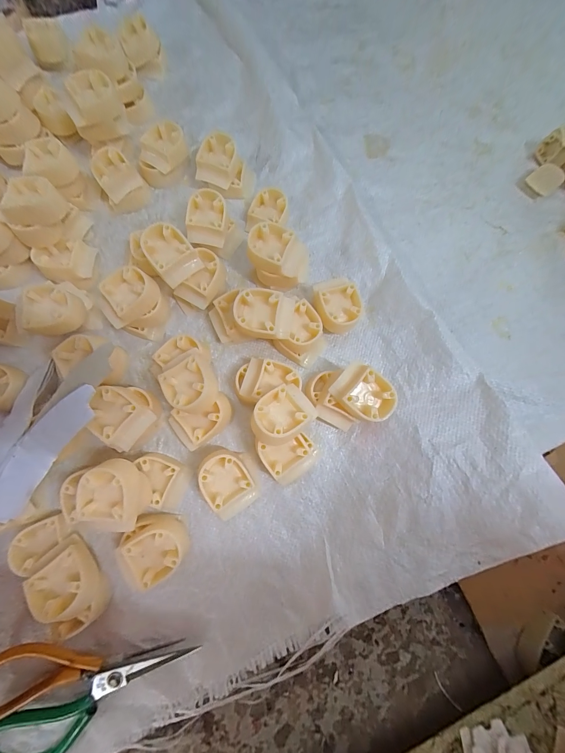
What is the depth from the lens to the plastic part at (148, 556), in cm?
27.5
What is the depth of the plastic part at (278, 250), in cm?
33.0
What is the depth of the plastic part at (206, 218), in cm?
34.8
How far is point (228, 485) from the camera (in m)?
0.27
